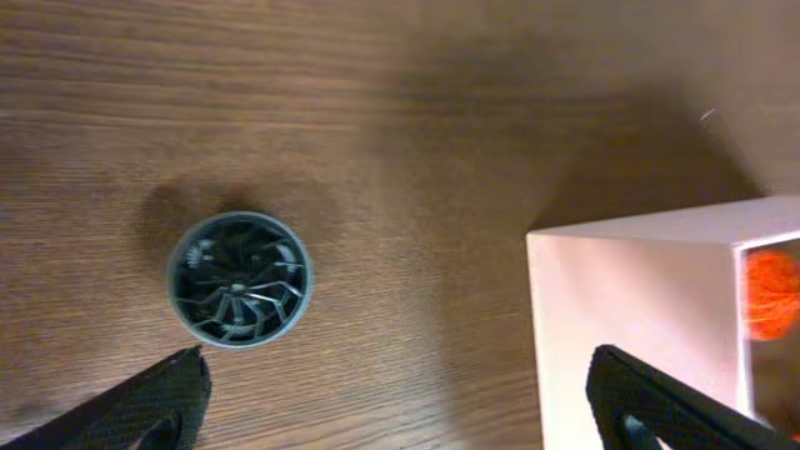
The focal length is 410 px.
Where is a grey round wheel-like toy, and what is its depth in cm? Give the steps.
Pixel: (238, 278)
Edges: (169, 298), (309, 260)
Size in pixels = √((309 - 169)² + (298 - 260)²) = 145 px
True size ≈ 5.4 cm
Depth = focal length · true size / size in pixels = 410 · 5.4 / 145 = 15.3 cm
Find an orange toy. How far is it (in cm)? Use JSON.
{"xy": [773, 294], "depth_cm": 22.3}
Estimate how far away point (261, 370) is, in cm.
18.1
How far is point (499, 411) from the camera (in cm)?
21.2
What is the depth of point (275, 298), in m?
0.161
